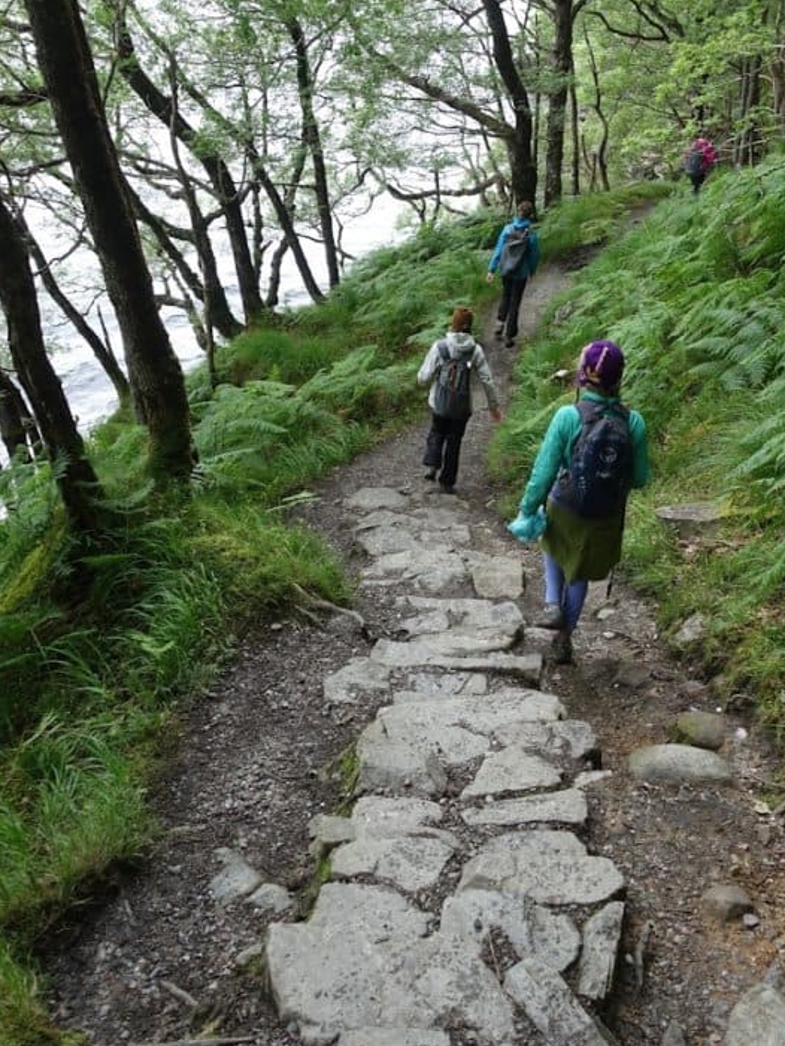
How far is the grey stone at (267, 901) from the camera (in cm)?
293.6
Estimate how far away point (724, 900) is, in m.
2.820
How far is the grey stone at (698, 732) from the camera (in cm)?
381.6
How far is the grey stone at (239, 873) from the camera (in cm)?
305.4
